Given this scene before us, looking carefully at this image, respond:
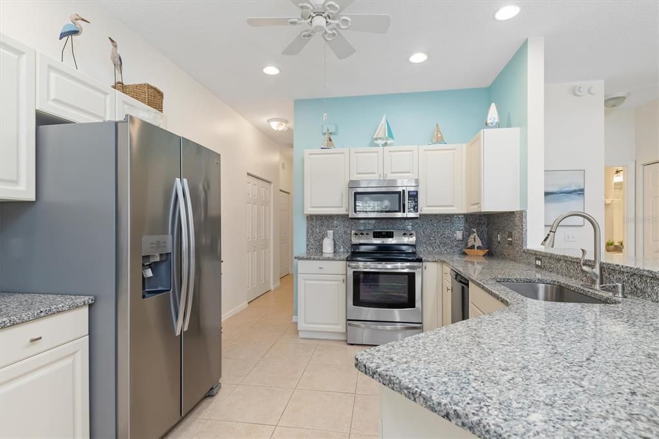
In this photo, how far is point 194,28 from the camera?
250 centimetres

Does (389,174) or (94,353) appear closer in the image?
(94,353)

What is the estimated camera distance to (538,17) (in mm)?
2352

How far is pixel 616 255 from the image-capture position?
213 centimetres

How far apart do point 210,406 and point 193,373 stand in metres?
0.34

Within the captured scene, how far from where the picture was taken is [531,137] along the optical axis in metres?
2.65

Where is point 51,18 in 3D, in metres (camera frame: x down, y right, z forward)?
(-1.20, -1.67, 1.94)

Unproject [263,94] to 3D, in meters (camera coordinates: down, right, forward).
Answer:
(-1.46, -0.77, 3.77)

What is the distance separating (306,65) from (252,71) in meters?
0.55

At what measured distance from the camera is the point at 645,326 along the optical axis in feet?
3.39

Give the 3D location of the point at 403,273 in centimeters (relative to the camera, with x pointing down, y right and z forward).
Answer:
(53, 72, 314)

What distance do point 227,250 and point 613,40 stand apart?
170 inches

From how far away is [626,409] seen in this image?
0.55 meters

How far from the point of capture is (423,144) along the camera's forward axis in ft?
12.4

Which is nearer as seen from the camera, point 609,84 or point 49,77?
point 49,77

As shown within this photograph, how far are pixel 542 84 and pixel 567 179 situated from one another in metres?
1.28

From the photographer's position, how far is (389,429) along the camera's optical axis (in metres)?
0.81

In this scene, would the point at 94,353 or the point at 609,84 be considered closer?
the point at 94,353

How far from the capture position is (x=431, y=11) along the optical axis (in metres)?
2.30

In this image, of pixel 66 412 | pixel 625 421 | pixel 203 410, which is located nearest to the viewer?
pixel 625 421

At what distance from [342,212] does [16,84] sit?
266 cm

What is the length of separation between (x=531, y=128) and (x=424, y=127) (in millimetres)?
1277

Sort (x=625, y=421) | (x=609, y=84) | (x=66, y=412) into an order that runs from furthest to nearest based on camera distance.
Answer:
(x=609, y=84) > (x=66, y=412) > (x=625, y=421)
